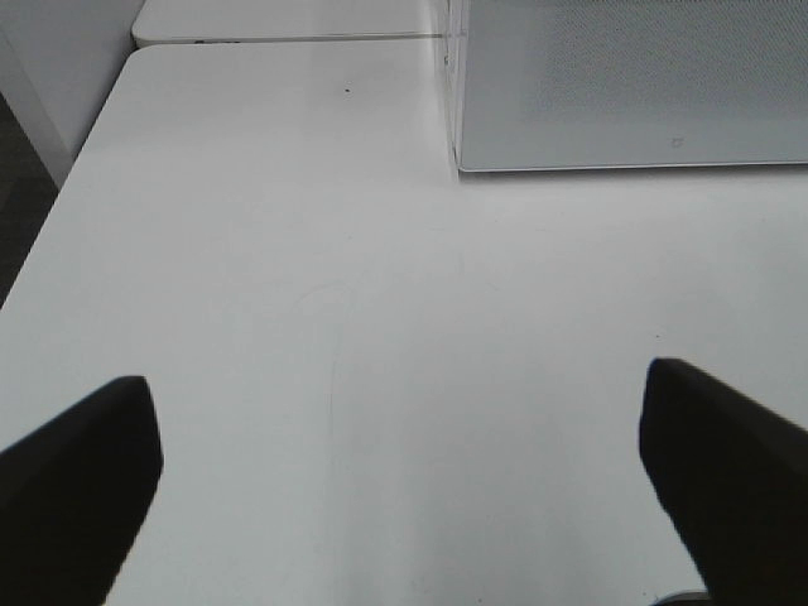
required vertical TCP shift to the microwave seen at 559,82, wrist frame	4 centimetres up
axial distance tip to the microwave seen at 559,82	38 centimetres
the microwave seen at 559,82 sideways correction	12 centimetres right
